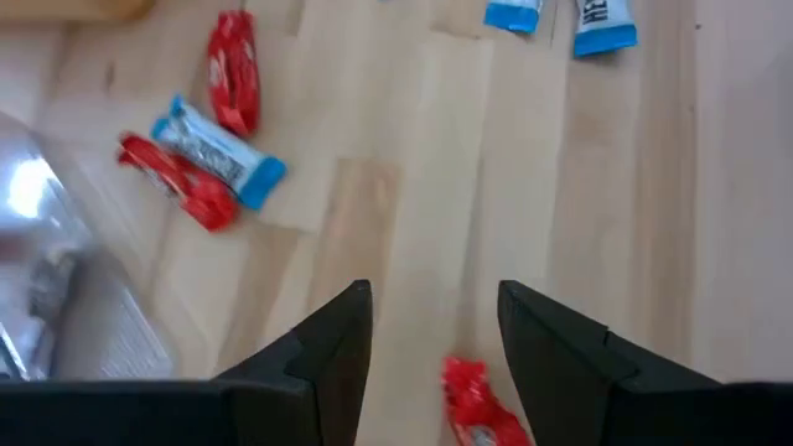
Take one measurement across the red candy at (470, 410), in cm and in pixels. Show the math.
Actual size ≈ 2.6 cm
Edge pixels: (450, 423), (496, 396)
Size in pixels = √((496 − 450)² + (423 − 396)²) = 53 px
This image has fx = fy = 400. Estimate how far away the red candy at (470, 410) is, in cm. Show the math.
Distance = focal length × actual size ÷ size in pixels = 400 × 2.6 ÷ 53 = 19.6 cm
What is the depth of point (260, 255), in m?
0.241
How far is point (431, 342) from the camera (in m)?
0.223
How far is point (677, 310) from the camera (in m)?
0.215
